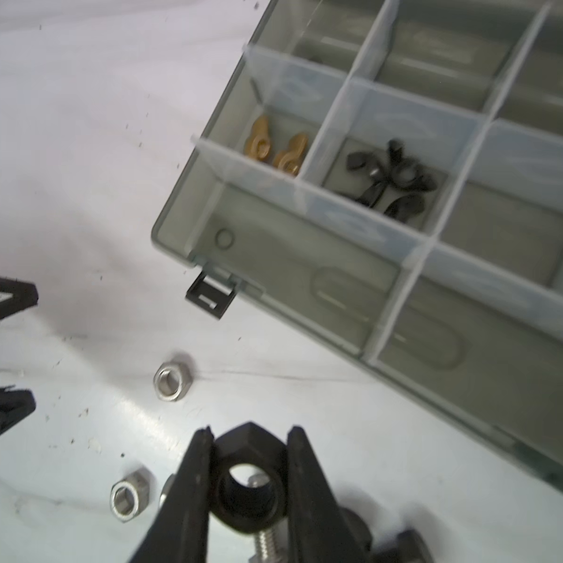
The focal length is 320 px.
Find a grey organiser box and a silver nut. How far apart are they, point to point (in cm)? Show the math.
Grey organiser box: at (521, 306), depth ≈ 15.9 cm
Silver nut: at (130, 493), depth ≈ 22.4 cm
Difference in the image plane ≈ 25.8 cm
Depth difference = 22.4 − 15.9 = 6.5 cm
Straight-line distance = √(difference in the image plane² + depth difference²) = √(25.8² + 6.5²) = 26.6 cm
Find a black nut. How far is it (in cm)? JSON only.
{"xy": [245, 507], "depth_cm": 8.9}
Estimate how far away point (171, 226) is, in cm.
21.6
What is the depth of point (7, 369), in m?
0.28
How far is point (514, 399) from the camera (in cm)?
17.6
